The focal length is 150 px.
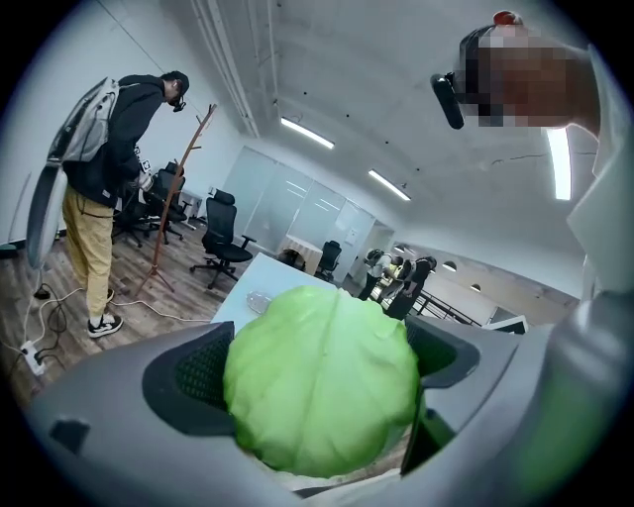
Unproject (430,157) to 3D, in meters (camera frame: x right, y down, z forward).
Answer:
(2.405, -1.986, 2.444)

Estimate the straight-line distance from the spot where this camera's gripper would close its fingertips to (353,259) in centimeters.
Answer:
450.3

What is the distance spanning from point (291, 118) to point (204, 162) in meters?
2.37

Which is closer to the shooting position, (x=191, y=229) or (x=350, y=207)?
(x=191, y=229)

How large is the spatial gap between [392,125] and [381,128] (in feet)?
0.84

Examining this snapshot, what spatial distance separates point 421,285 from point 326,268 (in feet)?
7.34

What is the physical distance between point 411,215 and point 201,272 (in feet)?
17.72

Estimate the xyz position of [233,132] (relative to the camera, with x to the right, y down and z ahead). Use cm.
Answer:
(-195.4, -275.1, 265.3)

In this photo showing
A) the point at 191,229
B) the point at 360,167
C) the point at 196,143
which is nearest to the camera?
the point at 196,143

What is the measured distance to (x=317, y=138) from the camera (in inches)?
97.94

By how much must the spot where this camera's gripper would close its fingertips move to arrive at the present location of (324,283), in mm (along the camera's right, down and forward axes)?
(53, 248, 1232)

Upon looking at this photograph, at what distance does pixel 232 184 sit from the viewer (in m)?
3.37

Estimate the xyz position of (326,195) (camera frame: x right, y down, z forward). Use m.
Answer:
(0.237, -1.512, 3.950)

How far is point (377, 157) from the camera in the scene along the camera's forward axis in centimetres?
327.0

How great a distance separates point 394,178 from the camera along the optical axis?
3.76 metres

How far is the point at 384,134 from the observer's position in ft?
8.35

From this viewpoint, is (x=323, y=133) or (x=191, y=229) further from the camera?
(x=323, y=133)

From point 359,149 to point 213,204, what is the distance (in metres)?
3.54

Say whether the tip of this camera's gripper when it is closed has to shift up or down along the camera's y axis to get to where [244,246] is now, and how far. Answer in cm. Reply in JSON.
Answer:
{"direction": "up", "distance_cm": 11.8}

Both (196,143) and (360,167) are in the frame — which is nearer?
(196,143)

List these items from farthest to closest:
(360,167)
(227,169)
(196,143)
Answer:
1. (360,167)
2. (227,169)
3. (196,143)

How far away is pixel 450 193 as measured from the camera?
2.99 metres

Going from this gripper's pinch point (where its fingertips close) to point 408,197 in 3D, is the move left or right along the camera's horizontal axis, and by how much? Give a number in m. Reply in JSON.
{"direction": "right", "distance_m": 2.079}

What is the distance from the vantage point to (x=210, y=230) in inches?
57.43

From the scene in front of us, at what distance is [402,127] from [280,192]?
312.1 cm

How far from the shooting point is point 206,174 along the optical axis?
8.550ft

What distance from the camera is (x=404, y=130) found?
2186mm
